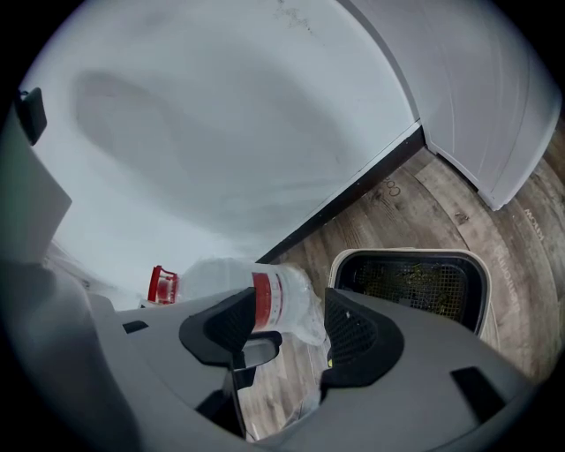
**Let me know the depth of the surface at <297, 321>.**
424 millimeters

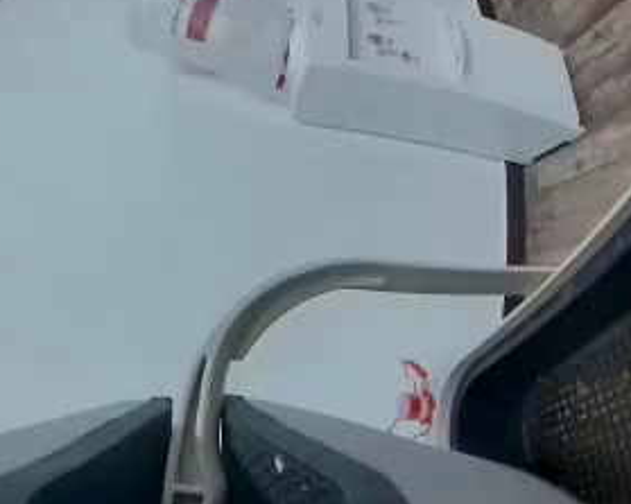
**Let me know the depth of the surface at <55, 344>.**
766 millimeters

